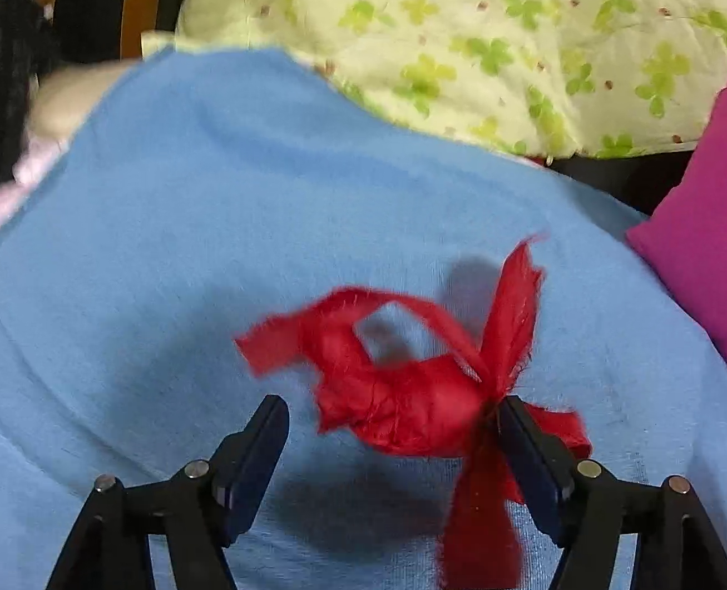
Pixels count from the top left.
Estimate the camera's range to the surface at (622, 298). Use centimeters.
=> 23.8 centimeters, roughly.
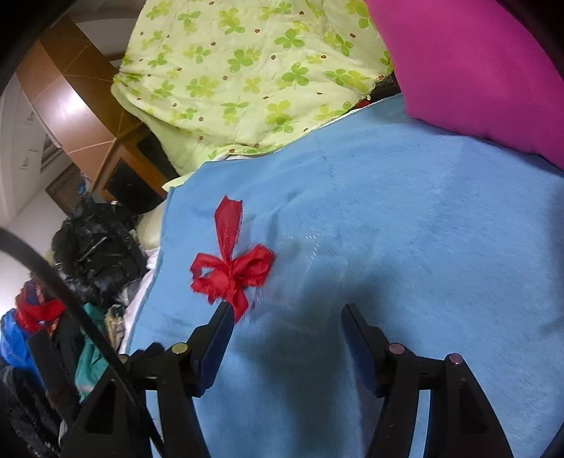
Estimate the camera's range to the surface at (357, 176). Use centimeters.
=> 27.2 centimeters, roughly.
